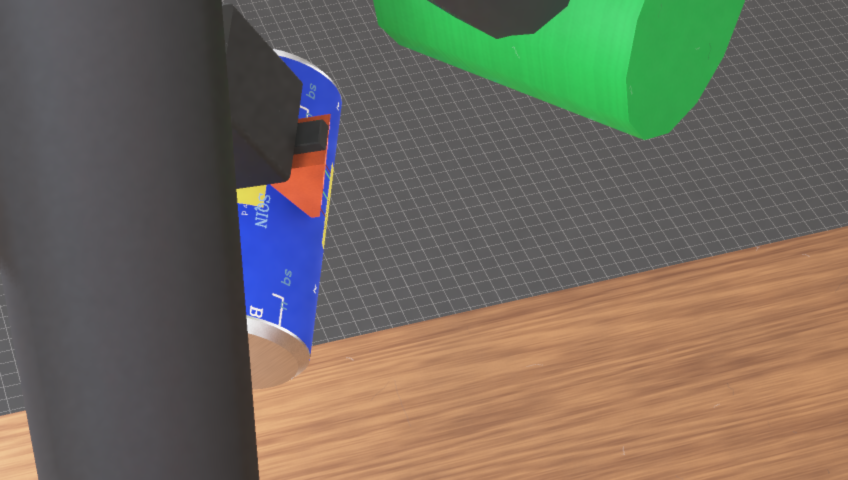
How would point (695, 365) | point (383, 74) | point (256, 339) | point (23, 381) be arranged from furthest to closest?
point (383, 74) > point (695, 365) > point (256, 339) > point (23, 381)

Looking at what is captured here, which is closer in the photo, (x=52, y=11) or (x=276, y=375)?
(x=52, y=11)

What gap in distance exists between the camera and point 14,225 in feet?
1.539

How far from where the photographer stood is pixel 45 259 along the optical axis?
471mm

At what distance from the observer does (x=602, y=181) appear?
6.985 ft

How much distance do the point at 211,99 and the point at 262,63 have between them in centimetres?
26.8

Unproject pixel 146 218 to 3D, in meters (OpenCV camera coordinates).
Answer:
(-0.062, -0.005, 0.463)

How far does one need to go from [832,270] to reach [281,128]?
41.5 cm

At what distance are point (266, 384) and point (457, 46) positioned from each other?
255 millimetres

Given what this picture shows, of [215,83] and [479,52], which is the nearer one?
[215,83]

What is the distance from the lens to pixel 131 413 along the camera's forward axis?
0.500 m

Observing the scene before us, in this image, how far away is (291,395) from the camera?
3.223ft

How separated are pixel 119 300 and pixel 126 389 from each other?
0.029m

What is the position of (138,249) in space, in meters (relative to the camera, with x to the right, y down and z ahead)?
(-0.065, 0.002, 0.468)

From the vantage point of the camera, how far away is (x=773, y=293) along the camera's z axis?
104.0 centimetres

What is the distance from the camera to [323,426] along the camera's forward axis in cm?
96.7

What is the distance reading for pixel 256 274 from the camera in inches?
30.10

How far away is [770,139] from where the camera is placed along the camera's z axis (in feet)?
7.168

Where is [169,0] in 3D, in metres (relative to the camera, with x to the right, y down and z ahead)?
(-0.053, -0.050, 0.432)

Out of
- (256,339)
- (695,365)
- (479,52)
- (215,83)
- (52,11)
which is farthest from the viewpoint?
(695,365)

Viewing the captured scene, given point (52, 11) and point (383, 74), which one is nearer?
point (52, 11)

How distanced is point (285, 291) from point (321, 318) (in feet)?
3.940

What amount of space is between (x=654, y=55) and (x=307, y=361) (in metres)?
0.267
